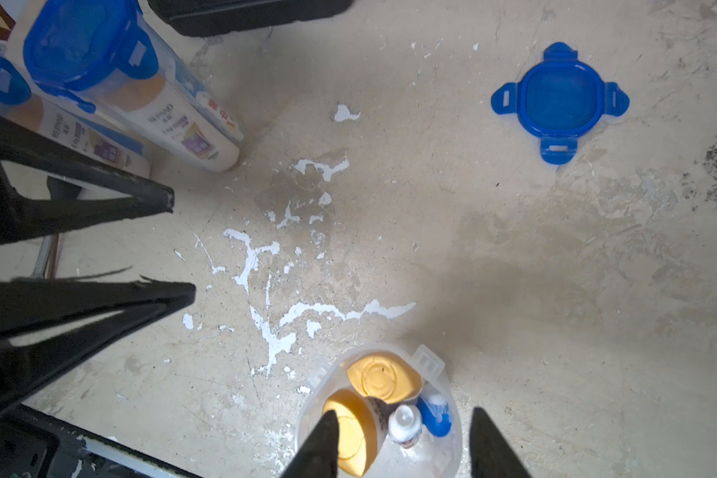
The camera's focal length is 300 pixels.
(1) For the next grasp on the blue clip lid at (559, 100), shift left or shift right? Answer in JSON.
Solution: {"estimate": "right"}
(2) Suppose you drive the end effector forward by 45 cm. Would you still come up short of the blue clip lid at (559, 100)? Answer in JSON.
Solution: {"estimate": false}
